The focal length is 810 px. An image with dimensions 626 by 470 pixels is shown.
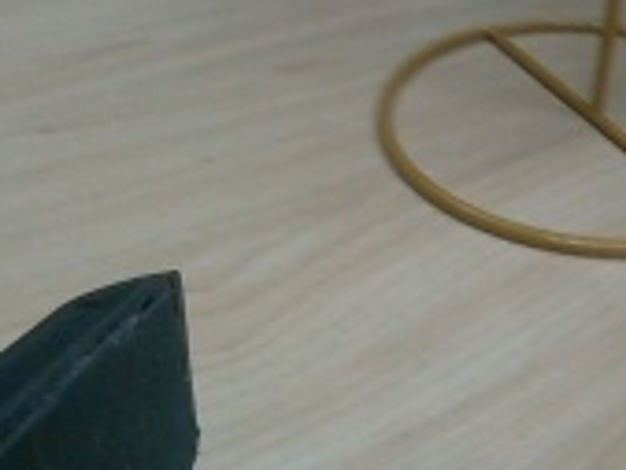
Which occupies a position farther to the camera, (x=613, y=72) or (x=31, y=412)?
(x=613, y=72)

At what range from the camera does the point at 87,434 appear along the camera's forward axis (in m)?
0.077

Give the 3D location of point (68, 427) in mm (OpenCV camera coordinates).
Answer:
(-21, 17, 74)

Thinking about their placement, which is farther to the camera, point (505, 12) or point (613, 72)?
point (505, 12)

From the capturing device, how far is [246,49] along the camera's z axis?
1.171ft

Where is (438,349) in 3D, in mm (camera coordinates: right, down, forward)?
(34, 31, 213)

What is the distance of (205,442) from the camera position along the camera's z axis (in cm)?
19.8

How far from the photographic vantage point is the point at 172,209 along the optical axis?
0.272 metres

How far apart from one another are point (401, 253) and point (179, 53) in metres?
0.161

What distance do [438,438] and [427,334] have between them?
0.115 feet

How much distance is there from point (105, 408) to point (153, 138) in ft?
0.770

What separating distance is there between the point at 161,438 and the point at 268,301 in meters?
0.144

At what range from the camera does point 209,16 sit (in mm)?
385

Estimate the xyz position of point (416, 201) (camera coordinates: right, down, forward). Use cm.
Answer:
(3.5, -1.1, 26.5)

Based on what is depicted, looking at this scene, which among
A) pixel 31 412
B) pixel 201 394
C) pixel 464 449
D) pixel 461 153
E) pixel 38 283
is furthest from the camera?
pixel 461 153

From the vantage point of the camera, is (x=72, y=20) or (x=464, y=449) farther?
(x=72, y=20)

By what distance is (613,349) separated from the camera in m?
0.205

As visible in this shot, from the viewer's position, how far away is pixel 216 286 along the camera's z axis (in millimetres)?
242

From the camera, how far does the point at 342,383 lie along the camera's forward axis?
0.207m

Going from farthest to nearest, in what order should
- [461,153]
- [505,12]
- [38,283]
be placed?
[505,12] > [461,153] > [38,283]

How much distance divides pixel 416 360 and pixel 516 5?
23.2 centimetres

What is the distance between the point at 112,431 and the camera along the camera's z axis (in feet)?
0.265
